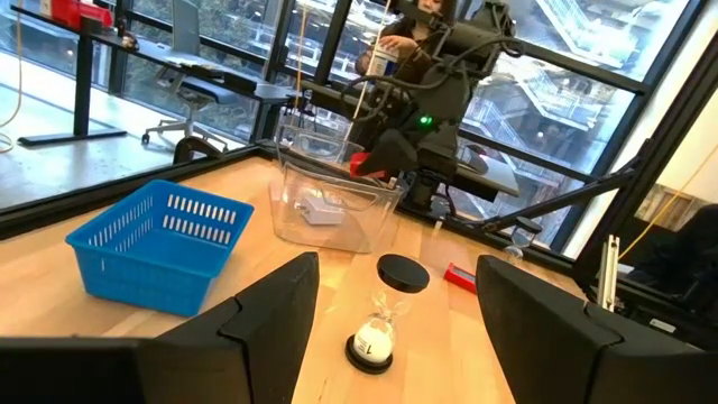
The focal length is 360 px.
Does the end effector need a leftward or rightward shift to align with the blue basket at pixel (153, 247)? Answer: left
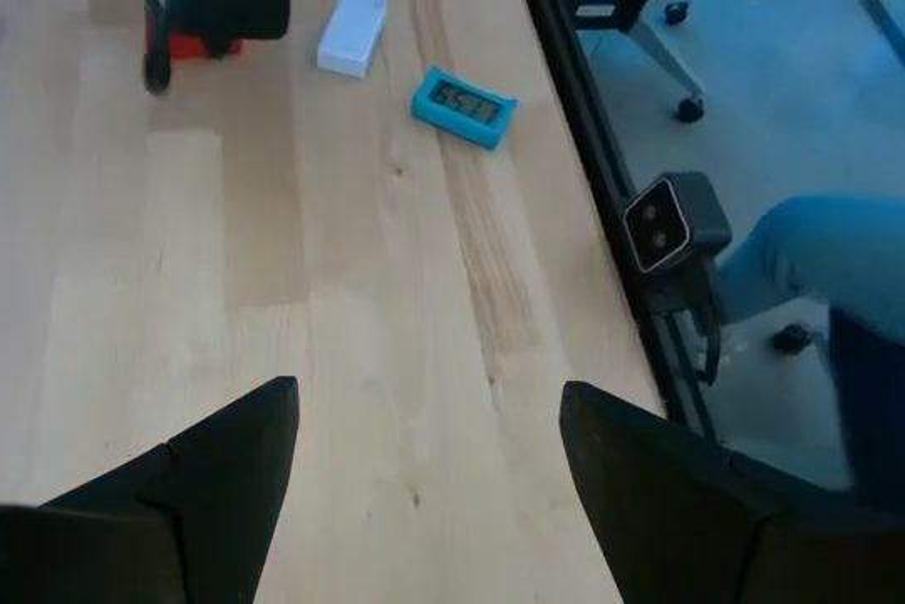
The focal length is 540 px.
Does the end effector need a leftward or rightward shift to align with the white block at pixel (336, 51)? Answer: left
